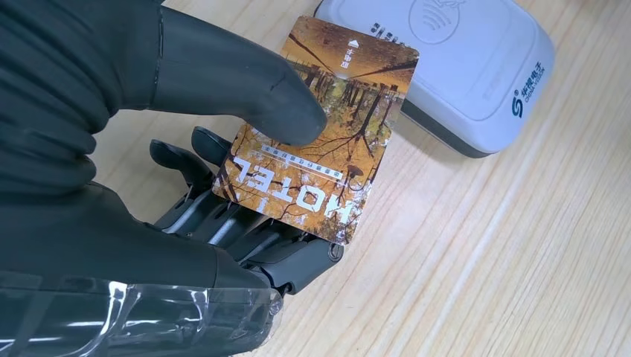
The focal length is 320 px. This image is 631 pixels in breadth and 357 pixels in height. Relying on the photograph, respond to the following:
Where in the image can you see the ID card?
[344,138]

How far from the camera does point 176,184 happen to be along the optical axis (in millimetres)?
170

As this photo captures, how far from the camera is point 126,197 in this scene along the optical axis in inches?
6.52

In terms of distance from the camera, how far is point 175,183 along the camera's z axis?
6.69 inches

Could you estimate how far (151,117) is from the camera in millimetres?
172

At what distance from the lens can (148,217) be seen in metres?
0.166

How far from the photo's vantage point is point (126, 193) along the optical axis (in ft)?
0.544
